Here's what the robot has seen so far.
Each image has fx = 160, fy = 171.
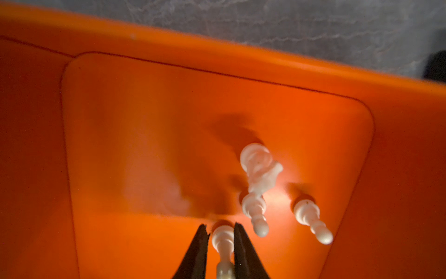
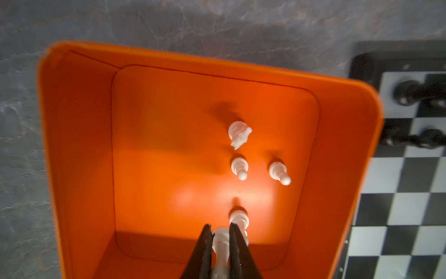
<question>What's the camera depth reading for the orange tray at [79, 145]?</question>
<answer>About 106 millimeters.</answer>
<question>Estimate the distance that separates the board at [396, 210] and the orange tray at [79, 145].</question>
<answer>About 268 millimeters.</answer>
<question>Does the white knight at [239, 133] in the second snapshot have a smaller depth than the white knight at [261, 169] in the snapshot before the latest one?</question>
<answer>Nope.</answer>
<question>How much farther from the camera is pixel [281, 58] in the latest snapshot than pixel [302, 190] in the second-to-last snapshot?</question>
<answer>29 millimeters.</answer>
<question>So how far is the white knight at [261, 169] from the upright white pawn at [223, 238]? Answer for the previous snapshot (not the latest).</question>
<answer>About 57 millimeters.</answer>
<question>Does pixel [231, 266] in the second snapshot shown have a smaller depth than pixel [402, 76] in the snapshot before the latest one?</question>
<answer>Yep.</answer>
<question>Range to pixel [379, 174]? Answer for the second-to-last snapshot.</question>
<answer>About 88 millimeters.</answer>
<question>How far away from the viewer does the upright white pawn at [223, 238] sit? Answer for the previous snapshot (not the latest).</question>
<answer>About 102 millimeters.</answer>
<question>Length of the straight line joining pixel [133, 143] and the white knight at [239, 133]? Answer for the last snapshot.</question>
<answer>About 98 millimeters.</answer>
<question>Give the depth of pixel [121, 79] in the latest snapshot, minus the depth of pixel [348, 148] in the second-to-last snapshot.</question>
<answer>35 millimeters.</answer>
